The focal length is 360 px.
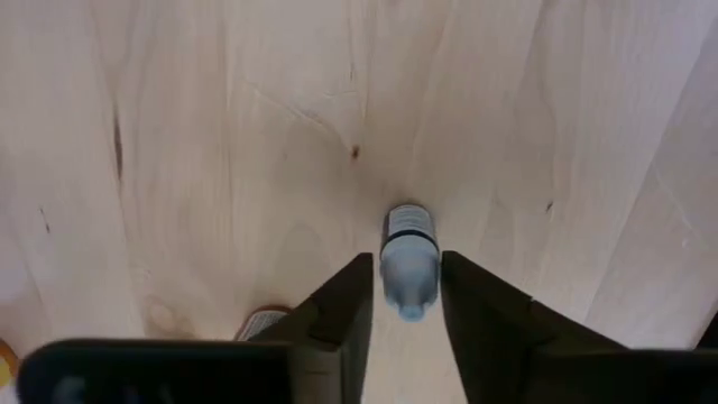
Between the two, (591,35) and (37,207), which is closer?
(591,35)

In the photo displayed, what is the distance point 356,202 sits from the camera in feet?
0.433

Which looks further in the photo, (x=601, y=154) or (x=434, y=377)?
(x=434, y=377)

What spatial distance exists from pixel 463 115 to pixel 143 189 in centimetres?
12.0

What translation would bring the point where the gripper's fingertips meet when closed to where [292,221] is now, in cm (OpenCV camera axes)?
(-3.7, -1.3, 2.8)

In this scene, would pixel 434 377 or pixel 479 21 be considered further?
pixel 434 377

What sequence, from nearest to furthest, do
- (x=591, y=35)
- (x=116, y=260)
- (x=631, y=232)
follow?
(x=591, y=35), (x=631, y=232), (x=116, y=260)

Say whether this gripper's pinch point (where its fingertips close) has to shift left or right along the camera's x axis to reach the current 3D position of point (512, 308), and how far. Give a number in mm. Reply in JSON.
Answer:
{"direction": "right", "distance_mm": 18}

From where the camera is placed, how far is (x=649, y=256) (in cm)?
13.1

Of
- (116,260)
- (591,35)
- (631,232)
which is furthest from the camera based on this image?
(116,260)

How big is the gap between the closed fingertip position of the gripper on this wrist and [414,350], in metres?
0.066

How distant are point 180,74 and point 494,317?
4.65 inches

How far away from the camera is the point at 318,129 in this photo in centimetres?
12.3

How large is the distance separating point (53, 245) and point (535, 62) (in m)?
0.196

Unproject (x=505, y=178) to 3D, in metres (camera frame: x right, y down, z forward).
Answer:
(0.049, -0.009, 0.124)

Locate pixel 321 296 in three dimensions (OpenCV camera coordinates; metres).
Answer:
(-0.008, 0.019, 0.075)

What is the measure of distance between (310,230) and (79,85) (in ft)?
0.307

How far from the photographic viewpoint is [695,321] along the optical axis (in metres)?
0.139

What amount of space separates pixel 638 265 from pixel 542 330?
10.2 centimetres

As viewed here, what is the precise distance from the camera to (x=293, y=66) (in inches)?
4.53

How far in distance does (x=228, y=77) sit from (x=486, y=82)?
0.083m

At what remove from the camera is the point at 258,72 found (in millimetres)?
117

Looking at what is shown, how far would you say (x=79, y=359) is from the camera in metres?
0.036

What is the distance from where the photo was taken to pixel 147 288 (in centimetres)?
15.6

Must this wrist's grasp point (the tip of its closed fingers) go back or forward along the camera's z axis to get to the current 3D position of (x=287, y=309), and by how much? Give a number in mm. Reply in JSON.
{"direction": "back", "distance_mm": 41}

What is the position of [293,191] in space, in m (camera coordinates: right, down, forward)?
(-0.025, -0.005, 0.132)

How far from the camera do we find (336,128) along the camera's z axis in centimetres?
12.2
